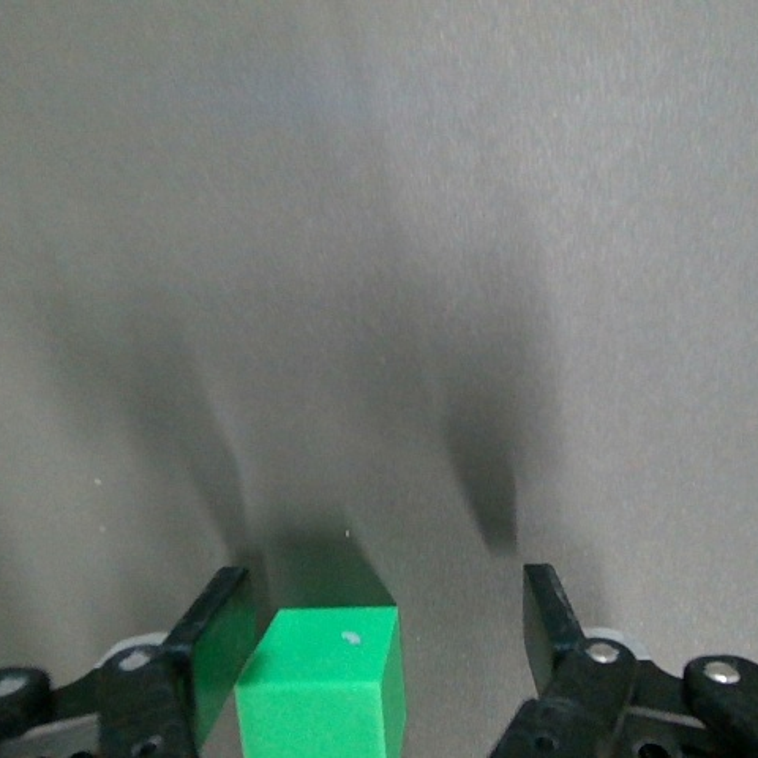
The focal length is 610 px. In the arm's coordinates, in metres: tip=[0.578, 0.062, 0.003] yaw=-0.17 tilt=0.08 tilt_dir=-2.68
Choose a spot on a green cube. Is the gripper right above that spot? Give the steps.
Green cube: at (321, 682)
Going straight down, the gripper lands at: (388, 617)
Offset right in the image ≈ -0.012 m
Offset up in the image ≈ -0.005 m
Image right, in the arm's axes = (cos(yaw), sin(yaw)) = (cos(-0.17), sin(-0.17)) = (0.986, -0.169)
Image up, in the arm's axes = (-sin(yaw), cos(yaw)) = (0.169, 0.986)
Move = offset right × image right + offset up × image up = -0.012 × (0.986, -0.169) + (-0.005) × (0.169, 0.986) = (-0.013, -0.003) m
Goal = tip + move = (0.578, 0.062) + (-0.013, -0.003) = (0.565, 0.059) m
Length of the move = √((-0.013)² + (-0.003)²) = 0.013 m
Lined up (within 0.02 m)? 0.013 < 0.02, so yes
